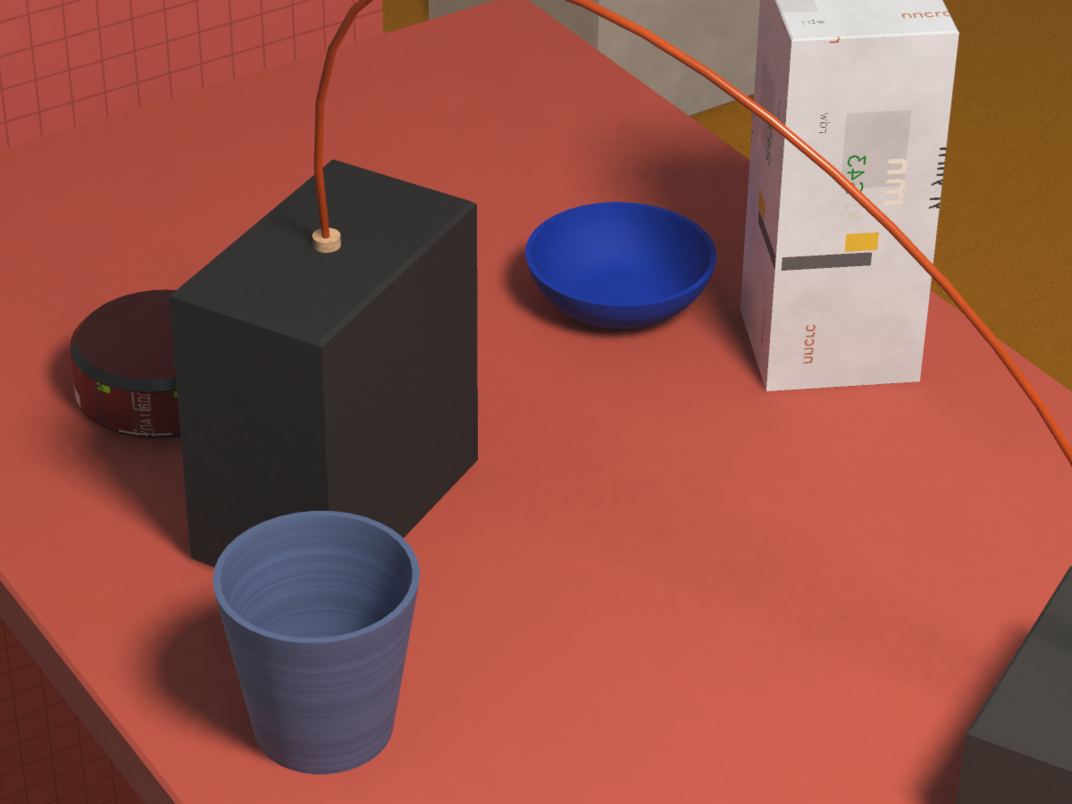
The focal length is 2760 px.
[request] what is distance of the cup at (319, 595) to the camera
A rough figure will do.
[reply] 1.2 meters.
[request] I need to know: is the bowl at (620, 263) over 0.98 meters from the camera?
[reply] Yes.
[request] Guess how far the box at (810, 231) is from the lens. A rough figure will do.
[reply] 1.3 meters.
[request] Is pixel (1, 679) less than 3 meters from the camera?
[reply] Yes.
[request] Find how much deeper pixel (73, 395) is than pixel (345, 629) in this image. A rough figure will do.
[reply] 0.2 meters.
